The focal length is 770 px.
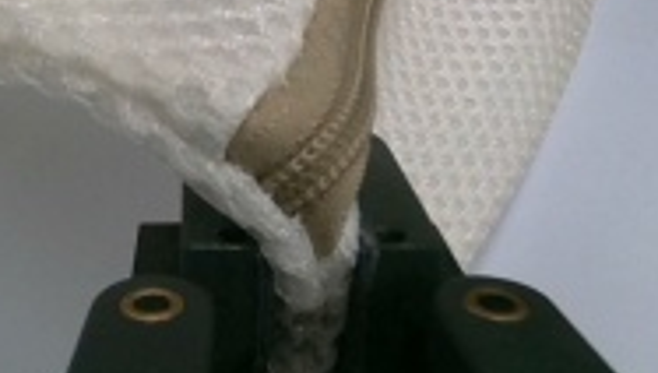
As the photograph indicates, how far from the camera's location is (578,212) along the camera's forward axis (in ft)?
0.59

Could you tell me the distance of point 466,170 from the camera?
14.8 centimetres

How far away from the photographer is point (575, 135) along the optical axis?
192 millimetres

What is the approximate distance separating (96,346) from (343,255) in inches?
1.19

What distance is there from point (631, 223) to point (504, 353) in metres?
0.13

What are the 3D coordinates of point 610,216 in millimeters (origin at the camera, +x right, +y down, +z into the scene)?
(61, 6, 182)

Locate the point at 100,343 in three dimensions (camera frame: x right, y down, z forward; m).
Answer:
(-0.019, 0.013, 0.063)

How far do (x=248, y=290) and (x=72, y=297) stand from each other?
77 millimetres

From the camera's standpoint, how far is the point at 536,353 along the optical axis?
0.07m

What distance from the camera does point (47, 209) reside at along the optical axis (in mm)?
152

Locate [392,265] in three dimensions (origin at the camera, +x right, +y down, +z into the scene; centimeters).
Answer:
(0.6, 0.8, 7.9)

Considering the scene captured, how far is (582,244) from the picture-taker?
177mm

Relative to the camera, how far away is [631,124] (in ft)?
0.65

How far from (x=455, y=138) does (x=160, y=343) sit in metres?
0.10

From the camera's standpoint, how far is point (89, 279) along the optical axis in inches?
5.77

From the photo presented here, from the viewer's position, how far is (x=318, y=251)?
0.08 meters

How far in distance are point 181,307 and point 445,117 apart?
0.303 feet
